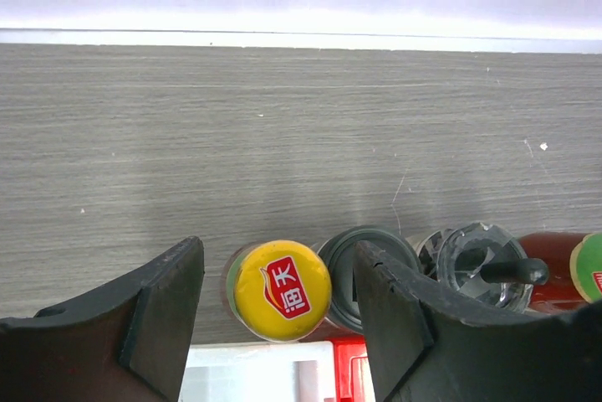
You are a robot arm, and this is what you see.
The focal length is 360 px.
Question: How far left or right should I steer the arm to line up with the slim red sauce bottle seen at (592, 260)?
Answer: Right 0.166 m

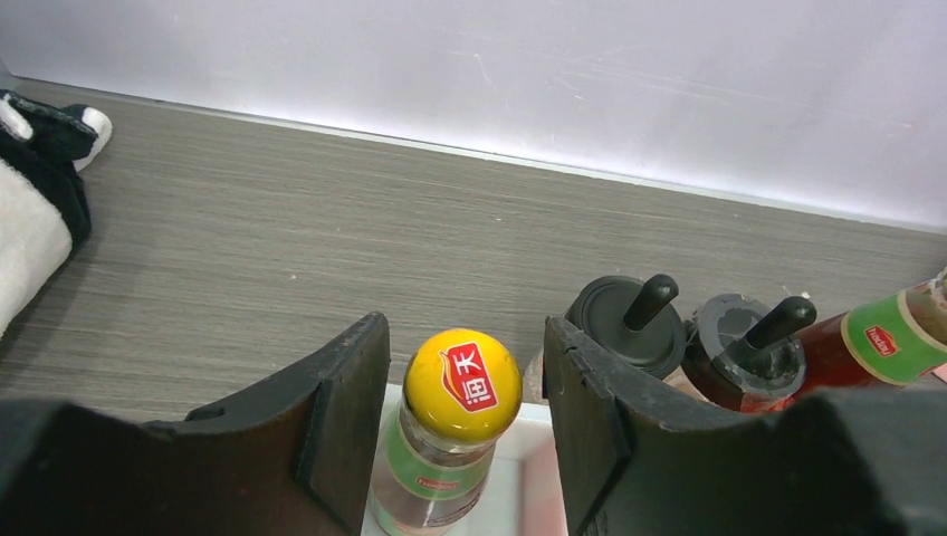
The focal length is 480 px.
Question: How far left or right should I steer the arm to line up with the slim red sauce bottle seen at (876, 346)?
Answer: Right 0.198 m

